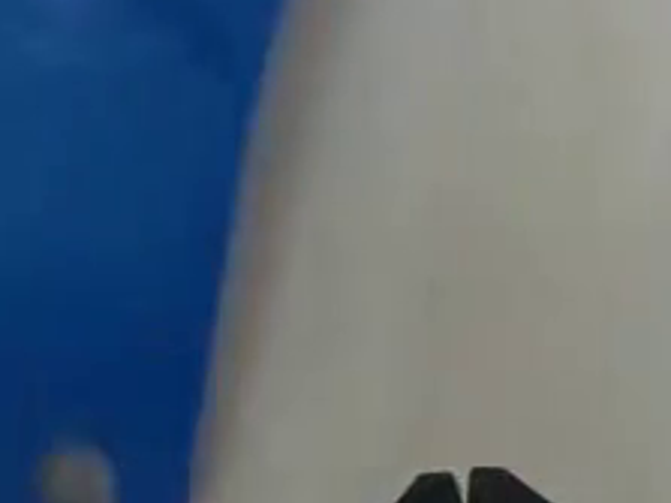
The dark blue measuring cup at 115,152 and the spot at pixel 308,335: distance?
A) 1.8 centimeters
B) 6.4 centimeters
C) 3.4 centimeters
D) 12.0 centimeters
C
The spot at pixel 528,170 and the spot at pixel 130,206: distance?
A) 11.9 centimeters
B) 5.5 centimeters
B
The spot at pixel 606,16 and the spot at pixel 356,206: distance?
A) 1.1 centimeters
B) 2.2 centimeters
C) 4.6 centimeters
C
The spot at pixel 443,462 and the spot at pixel 296,405: distance?
A) 2.2 centimeters
B) 4.6 centimeters
C) 1.0 centimeters
A
For this image, determine the depth of the dark blue measuring cup at 115,152.
A) 7.2 centimeters
B) 11.9 centimeters
B
Work out which of the spot at pixel 130,206 and the spot at pixel 606,16 is closer to the camera.
A) the spot at pixel 606,16
B) the spot at pixel 130,206
B
If I'm looking through this camera, how far away is the spot at pixel 296,405?
A) 6.1 centimeters
B) 12.9 centimeters
B
Depth to the spot at pixel 308,335, please.
A) 5.9 centimeters
B) 4.0 centimeters
C) 13.1 centimeters
D) 8.8 centimeters
C
